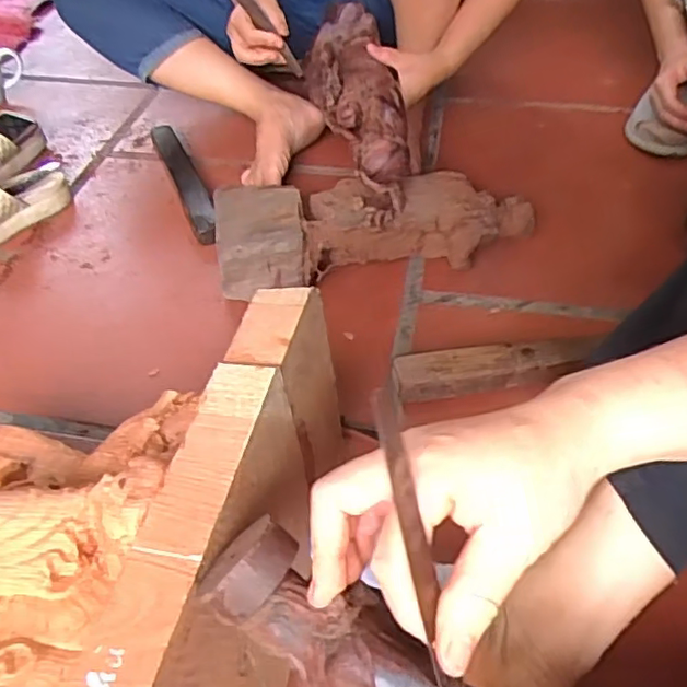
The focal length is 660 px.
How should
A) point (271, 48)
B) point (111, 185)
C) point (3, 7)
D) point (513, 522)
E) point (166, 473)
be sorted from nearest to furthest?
1. point (513, 522)
2. point (166, 473)
3. point (271, 48)
4. point (111, 185)
5. point (3, 7)

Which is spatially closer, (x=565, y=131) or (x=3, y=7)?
(x=565, y=131)

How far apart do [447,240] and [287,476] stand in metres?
0.408

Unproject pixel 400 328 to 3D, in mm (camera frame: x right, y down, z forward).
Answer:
(65, -17, 759)

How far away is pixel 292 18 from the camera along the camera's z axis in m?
1.046

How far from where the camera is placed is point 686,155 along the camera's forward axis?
3.236ft

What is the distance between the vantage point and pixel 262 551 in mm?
298

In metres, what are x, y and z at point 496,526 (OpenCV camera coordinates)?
(0.062, 0.074, 0.275)

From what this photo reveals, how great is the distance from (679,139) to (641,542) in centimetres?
74.1

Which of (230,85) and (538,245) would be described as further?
(230,85)

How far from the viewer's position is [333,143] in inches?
39.19

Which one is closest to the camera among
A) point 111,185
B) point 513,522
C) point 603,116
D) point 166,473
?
point 513,522

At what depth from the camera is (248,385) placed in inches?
15.90

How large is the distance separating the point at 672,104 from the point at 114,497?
96.2cm

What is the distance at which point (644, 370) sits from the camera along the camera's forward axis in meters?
0.305

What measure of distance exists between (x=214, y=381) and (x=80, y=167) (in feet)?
2.522

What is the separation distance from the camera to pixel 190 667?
0.320 m

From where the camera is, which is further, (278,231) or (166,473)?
(278,231)

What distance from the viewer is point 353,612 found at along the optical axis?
0.971ft

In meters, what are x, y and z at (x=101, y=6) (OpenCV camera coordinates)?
(-0.340, -0.473, 0.906)

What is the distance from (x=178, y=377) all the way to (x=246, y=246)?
16.1 centimetres

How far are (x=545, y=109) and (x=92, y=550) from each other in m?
1.020

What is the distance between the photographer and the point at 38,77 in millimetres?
1222
